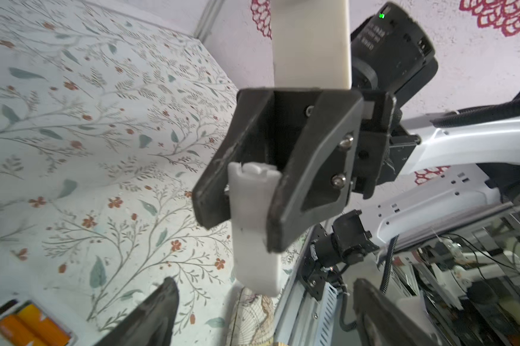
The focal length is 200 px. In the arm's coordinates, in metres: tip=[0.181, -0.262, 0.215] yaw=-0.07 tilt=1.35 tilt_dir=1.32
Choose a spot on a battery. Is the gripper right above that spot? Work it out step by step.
Battery: at (32, 317)
Spot straight below the gripper: (266, 291)
Error right in the image ≈ -0.092 m
Error up in the image ≈ 0.015 m, ignoring height (the point only appears below the landing spot because of the viewpoint)
Image right, in the arm's axes = (cos(yaw), sin(yaw)) = (cos(-0.07), sin(-0.07)) = (0.998, -0.070)
Image up, in the arm's axes = (-sin(yaw), cos(yaw)) = (0.070, 0.998)
Move = error right * image right + error up * image up = -0.092 * (0.998, -0.070) + 0.015 * (0.070, 0.998) = (-0.091, 0.021) m
Target = tip + move = (0.181, -0.262) + (-0.091, 0.021) = (0.090, -0.241) m
Distance to move = sqrt((-0.091)^2 + 0.021^2) = 0.093 m
Lined up (within 0.02 m)? 0.093 >= 0.02, so no
